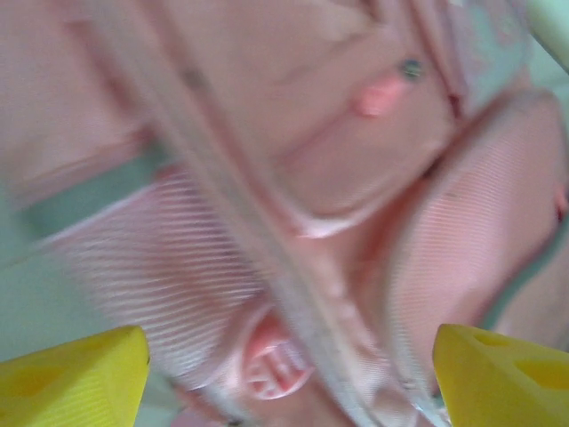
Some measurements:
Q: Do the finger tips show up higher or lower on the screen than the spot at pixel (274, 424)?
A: higher
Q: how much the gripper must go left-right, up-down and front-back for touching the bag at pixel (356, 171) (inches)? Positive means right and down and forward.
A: [1.2, -0.9, 3.0]
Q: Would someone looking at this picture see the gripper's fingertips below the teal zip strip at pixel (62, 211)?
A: yes
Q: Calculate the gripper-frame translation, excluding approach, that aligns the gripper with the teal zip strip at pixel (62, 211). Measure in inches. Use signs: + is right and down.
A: [-2.8, -1.0]
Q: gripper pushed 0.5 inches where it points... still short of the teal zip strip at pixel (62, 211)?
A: yes
